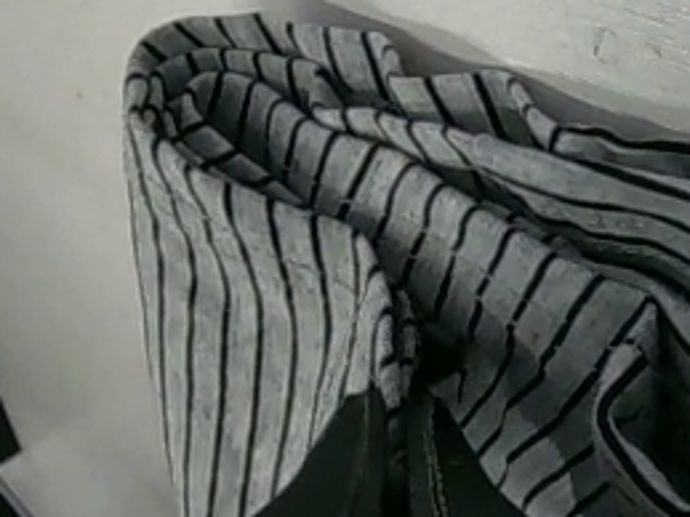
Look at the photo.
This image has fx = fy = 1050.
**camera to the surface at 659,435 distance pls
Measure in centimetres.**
Measured from the camera, the surface at 659,435 is 13.0 centimetres away.

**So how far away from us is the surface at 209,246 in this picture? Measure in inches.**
The surface at 209,246 lies at roughly 6.7 inches from the camera.

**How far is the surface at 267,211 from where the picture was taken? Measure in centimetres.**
The depth of the surface at 267,211 is 15.8 centimetres.

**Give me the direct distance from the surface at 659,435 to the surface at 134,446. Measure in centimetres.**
Between the surface at 659,435 and the surface at 134,446, the distance is 29.4 centimetres.

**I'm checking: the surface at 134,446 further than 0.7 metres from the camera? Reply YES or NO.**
NO.

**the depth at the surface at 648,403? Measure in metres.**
From where the picture was taken, the surface at 648,403 is about 0.127 metres away.

